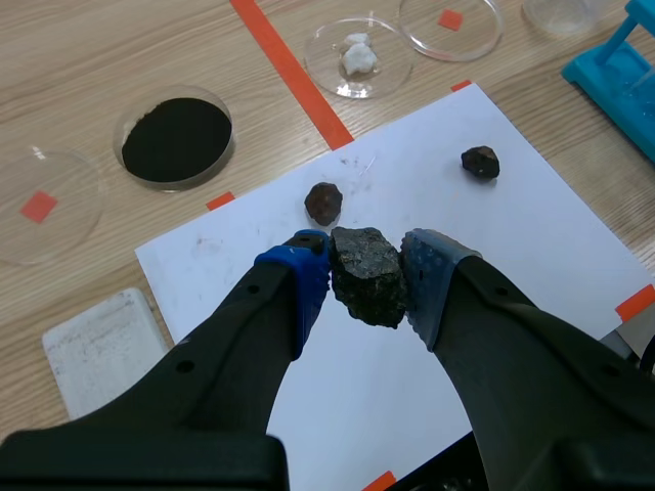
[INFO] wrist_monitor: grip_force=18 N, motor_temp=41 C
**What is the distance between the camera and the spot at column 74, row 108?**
~31.3 cm

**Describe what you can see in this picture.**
My gripper is holding a dark, shiny rock over a white sheet of paper on a wooden table, with two smaller dark stones, clear round dishes, a white tile and strips of orange tape around it.

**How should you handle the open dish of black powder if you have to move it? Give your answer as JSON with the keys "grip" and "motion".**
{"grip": "hold it gently by the rim or sides", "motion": "move slowly and keep it level so the powder doesn't spill"}

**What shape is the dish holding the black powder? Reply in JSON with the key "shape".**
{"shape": "round"}

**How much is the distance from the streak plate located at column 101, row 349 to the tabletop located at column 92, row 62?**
~24.3 cm

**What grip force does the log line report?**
The log line reports a grip force of 18 N.

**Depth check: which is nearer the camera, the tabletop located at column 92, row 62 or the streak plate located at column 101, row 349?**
The streak plate

